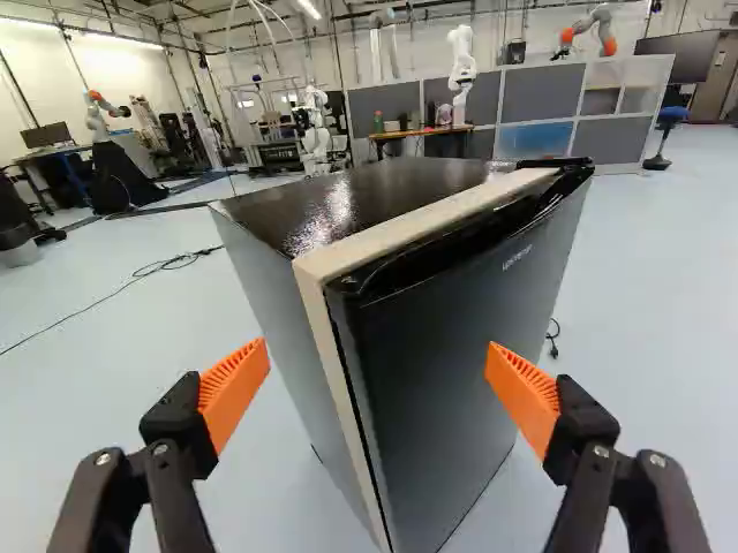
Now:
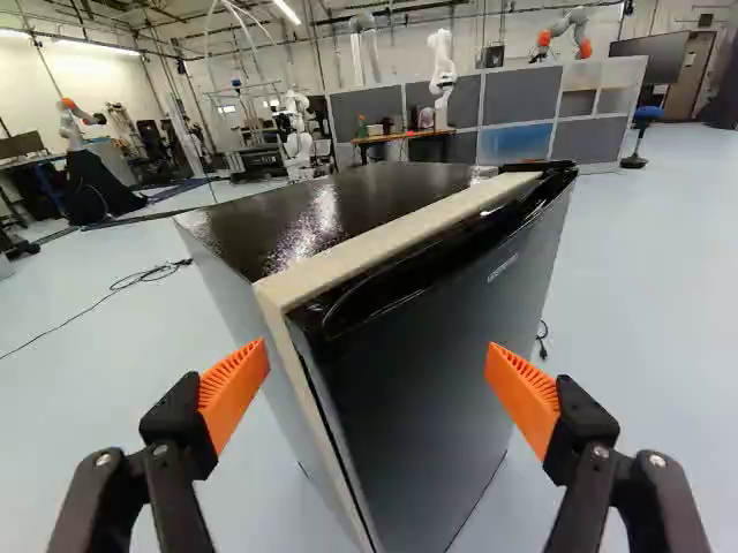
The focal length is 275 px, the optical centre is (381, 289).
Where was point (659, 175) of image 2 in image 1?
[682, 178]
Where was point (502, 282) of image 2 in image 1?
[515, 273]
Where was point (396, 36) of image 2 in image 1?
[415, 31]
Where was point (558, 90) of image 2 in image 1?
[580, 88]
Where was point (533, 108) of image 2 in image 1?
[553, 106]
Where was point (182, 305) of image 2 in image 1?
[201, 293]
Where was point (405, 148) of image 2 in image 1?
[421, 144]
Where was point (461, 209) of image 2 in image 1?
[479, 201]
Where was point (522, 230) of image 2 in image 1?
[538, 223]
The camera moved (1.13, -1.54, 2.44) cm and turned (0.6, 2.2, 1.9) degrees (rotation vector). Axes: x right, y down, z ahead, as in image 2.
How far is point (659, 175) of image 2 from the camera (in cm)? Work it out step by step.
Same point in image 1: (682, 178)
Lens distortion: too large to triangulate
Depth by eye ≈ 312.4 cm
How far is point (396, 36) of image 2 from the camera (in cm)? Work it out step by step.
Same point in image 1: (415, 31)
Lens distortion: small
Without the rotation = (415, 31) rotated by (-0.6, -2.2, -1.9) degrees = (396, 36)
Shift in x = 396 − 396 = 0 px, too small to triangulate
Depth by eye ≈ 663.1 cm
